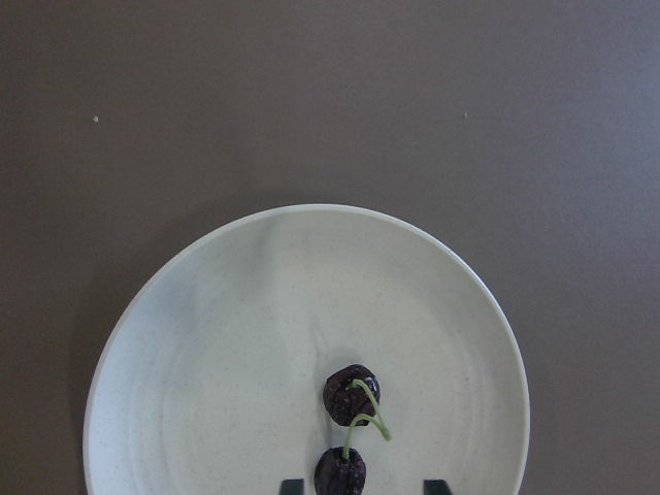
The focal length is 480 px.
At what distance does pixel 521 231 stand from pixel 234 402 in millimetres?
174

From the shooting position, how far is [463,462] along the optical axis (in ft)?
0.775

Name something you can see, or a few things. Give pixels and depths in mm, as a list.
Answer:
- cherry [351, 394]: 226 mm
- plate [206, 361]: 224 mm

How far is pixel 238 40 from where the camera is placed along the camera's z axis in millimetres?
239

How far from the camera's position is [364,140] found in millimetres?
248

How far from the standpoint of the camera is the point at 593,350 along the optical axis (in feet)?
0.875

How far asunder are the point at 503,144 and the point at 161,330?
200 millimetres

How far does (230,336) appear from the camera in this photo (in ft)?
0.744

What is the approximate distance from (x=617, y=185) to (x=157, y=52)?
10.19 inches

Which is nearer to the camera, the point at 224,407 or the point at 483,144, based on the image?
the point at 224,407

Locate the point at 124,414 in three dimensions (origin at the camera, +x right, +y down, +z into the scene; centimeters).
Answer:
(-8.9, 7.1, 20.7)

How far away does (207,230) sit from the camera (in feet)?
0.762

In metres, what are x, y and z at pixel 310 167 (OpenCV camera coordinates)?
(-0.010, -0.042, 0.243)

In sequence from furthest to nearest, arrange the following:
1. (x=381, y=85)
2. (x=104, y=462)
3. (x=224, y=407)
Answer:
(x=381, y=85) → (x=224, y=407) → (x=104, y=462)

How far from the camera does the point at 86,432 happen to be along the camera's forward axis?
0.639 ft

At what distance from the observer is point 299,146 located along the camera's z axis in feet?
0.794

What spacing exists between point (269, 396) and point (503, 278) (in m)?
0.137

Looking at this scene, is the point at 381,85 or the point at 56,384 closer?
the point at 56,384
